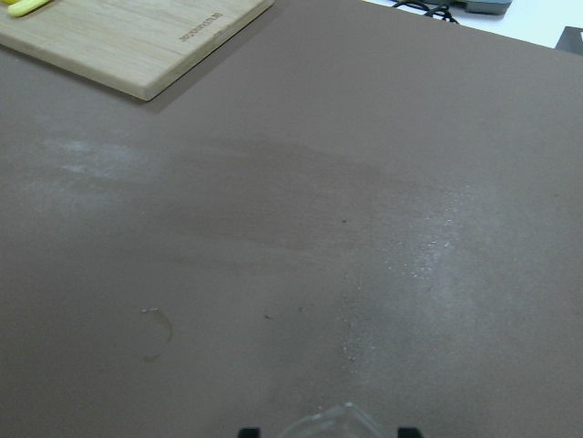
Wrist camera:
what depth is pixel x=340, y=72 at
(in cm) Roughly 44.1 centimetres.
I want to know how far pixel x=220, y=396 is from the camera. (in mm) Around 237 millimetres.
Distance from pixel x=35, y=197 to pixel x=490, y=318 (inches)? It's about 13.5 inches.
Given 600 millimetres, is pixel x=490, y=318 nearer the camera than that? Yes.
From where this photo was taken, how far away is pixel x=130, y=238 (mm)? Its depth is about 306 millimetres.
